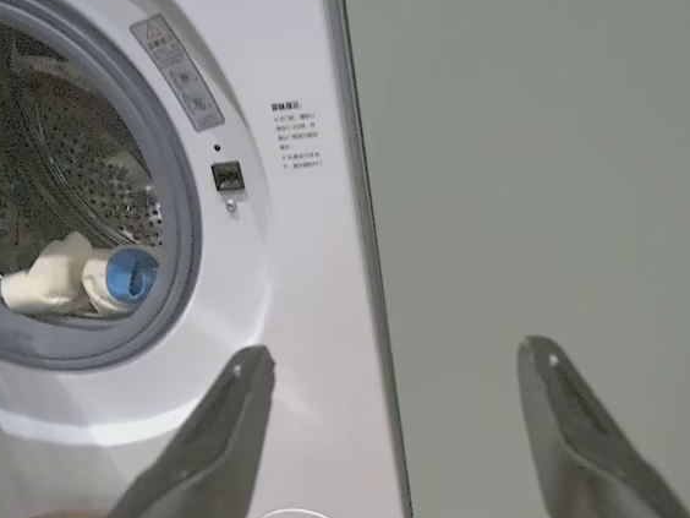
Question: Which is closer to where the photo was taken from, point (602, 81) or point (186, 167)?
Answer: Point (602, 81)

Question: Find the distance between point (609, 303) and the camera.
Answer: 18 inches

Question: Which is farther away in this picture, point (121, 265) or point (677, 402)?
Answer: Point (121, 265)

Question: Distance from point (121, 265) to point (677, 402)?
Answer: 22 inches

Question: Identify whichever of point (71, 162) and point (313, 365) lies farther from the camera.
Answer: Point (71, 162)

